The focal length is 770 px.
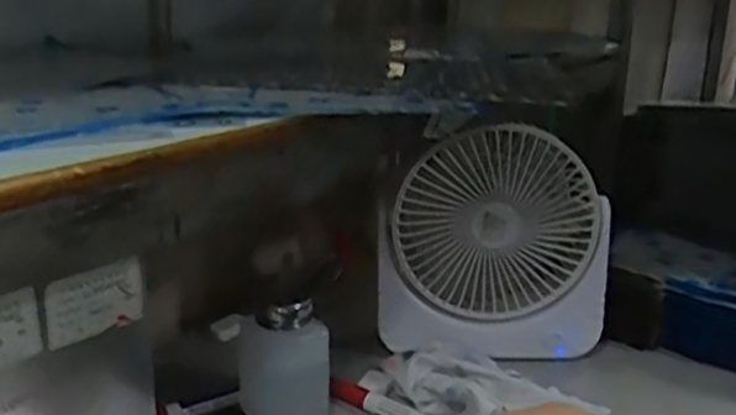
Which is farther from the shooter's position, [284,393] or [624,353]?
[624,353]

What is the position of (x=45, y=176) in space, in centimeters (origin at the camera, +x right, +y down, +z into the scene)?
(-12.3, -1.2, 29.2)

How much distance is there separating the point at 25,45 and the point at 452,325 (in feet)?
1.34

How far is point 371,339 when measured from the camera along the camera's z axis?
674 mm

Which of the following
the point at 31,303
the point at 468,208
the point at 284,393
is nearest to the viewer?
the point at 31,303

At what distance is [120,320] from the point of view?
18.15 inches

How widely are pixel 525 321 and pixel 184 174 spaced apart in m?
0.40

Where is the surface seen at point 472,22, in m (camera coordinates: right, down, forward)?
(0.126, -0.222, 0.926)

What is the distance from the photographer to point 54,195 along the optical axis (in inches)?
11.72

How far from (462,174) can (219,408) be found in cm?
26.0

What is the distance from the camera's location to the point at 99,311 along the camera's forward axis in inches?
17.70

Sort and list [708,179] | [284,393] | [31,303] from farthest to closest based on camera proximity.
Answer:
1. [708,179]
2. [284,393]
3. [31,303]

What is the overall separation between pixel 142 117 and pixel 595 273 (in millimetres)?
421

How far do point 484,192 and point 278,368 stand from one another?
0.22 meters

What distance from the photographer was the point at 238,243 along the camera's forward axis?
0.78m

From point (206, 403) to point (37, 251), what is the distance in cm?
30.0

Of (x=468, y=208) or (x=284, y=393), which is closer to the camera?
(x=284, y=393)

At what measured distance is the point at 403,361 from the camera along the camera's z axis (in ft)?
2.08

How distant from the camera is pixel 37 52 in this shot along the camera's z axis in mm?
592

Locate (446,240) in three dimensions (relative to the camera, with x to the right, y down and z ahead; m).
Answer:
(0.066, 0.027, 0.645)

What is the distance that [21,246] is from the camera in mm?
297

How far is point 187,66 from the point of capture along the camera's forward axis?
0.68 meters

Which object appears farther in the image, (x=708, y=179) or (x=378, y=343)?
(x=708, y=179)
